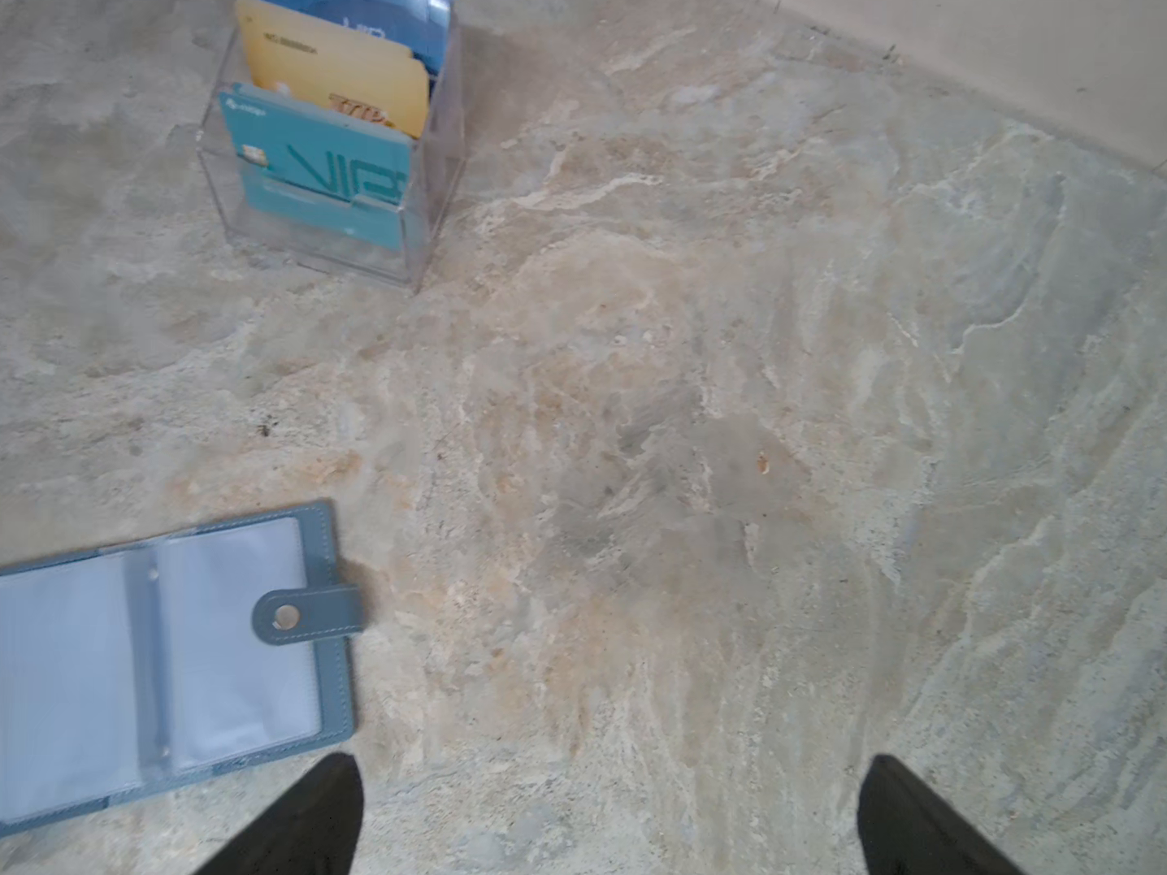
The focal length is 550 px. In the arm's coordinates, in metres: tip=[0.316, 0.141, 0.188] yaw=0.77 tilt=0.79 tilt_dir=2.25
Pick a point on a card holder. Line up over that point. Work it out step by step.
Card holder: at (131, 682)
Where the gripper would land: (557, 711)
Error right in the image ≈ -0.185 m
Error up in the image ≈ 0.015 m
Image right, in the arm's axes = (cos(yaw), sin(yaw)) = (cos(0.77), sin(0.77)) = (0.718, 0.696)
Image up, in the arm's axes = (-sin(yaw), cos(yaw)) = (-0.696, 0.718)
Move = error right × image right + error up × image up = -0.185 × (0.718, 0.696) + 0.015 × (-0.696, 0.718) = (-0.143, -0.118) m
Target = tip + move = (0.316, 0.141) + (-0.143, -0.118) = (0.173, 0.023) m
Distance to move = √((-0.143)² + (-0.118)²) = 0.185 m
Lined up before the move (within 0.02 m)? 0.185 ≥ 0.02, so no
